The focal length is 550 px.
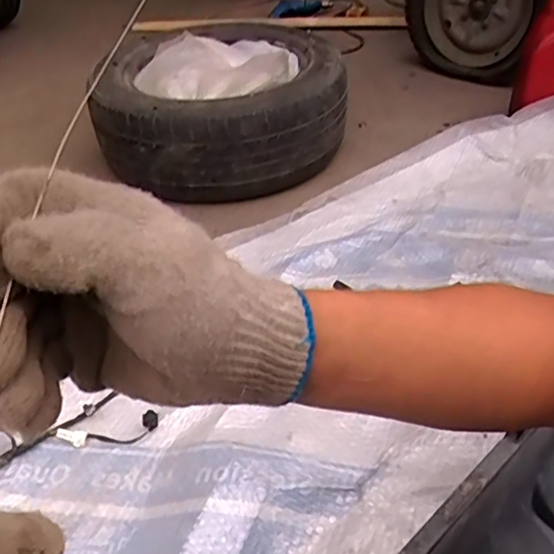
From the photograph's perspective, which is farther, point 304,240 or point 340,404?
point 304,240

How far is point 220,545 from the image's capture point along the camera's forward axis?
62.3 cm

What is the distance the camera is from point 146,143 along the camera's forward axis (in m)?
1.147

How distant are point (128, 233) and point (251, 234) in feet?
3.038

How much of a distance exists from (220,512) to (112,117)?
2.752 feet

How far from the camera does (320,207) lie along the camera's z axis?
1136 millimetres

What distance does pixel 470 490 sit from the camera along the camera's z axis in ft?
1.518

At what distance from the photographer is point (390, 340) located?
0.871 ft

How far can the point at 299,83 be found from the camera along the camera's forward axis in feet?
3.976

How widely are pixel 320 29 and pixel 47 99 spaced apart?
3.708ft

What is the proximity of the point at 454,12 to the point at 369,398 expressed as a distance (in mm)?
1766

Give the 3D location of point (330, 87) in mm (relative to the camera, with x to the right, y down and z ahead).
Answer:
(116, -412, 1203)

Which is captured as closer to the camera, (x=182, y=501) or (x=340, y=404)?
(x=340, y=404)

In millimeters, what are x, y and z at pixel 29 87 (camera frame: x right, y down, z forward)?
(-810, -621, 1812)

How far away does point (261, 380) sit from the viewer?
0.238m

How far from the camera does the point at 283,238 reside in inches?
43.83

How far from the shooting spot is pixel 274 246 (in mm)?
1090

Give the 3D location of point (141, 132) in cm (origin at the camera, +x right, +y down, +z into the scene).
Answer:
(-27.9, -29.6, 113.5)

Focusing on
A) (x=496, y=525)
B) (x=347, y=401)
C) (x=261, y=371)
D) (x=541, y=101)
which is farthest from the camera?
(x=541, y=101)

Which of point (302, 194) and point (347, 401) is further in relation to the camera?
point (302, 194)

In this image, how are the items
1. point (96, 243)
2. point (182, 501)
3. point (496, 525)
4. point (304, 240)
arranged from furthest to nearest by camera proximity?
1. point (304, 240)
2. point (182, 501)
3. point (496, 525)
4. point (96, 243)

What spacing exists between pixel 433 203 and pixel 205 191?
19.38 inches

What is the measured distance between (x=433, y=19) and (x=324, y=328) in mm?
1816
